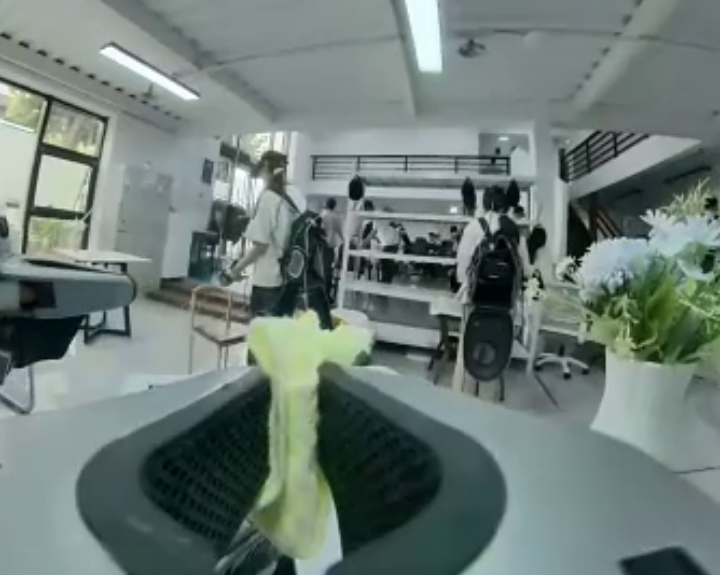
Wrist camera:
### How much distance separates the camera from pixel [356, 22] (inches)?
It's 80.4 in away.

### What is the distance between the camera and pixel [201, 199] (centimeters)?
Depth: 467.4 cm.

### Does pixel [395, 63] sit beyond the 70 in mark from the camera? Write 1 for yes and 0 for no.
1

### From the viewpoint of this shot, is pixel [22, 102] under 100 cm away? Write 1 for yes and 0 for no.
0

